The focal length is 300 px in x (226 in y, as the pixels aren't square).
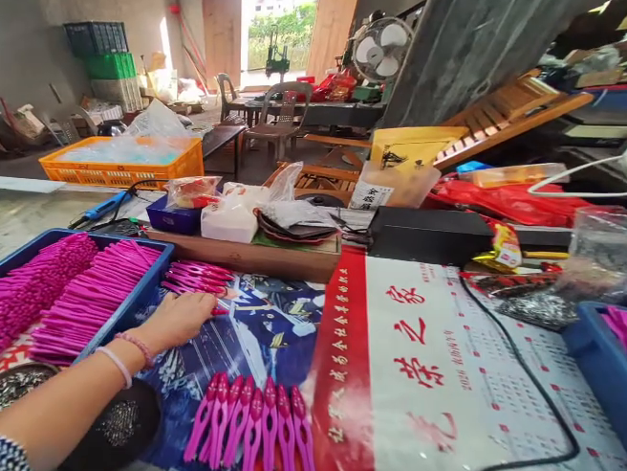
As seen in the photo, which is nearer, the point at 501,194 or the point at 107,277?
the point at 107,277

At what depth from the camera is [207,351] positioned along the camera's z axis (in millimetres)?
404

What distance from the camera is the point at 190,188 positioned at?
458 millimetres

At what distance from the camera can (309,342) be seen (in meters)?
0.464

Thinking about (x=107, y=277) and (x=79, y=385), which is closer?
(x=79, y=385)

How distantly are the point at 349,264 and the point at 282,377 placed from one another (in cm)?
31.2

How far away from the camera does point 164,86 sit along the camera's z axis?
4101 mm

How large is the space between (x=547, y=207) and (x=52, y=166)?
1.318 meters

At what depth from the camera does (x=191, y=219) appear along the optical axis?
480 millimetres

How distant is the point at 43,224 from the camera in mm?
599

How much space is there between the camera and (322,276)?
0.558 m

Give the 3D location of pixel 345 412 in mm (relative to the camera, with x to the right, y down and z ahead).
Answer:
(35, 273, 386)

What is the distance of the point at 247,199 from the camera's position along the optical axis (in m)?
0.482

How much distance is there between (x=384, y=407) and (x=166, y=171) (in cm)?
83.0

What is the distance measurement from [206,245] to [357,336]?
0.300m

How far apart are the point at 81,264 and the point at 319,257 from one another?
437 millimetres

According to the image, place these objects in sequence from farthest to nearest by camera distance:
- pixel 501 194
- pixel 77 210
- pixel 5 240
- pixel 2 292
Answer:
pixel 501 194
pixel 77 210
pixel 5 240
pixel 2 292

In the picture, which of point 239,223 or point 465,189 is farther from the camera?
point 465,189

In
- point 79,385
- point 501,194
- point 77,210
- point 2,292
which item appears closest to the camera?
point 79,385

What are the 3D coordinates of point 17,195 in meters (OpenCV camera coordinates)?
(-0.928, -0.178, 0.725)

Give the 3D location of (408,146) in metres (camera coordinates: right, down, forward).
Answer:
(0.199, -0.271, 0.824)

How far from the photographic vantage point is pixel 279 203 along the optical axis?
50.4 cm

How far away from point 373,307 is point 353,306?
0.102ft
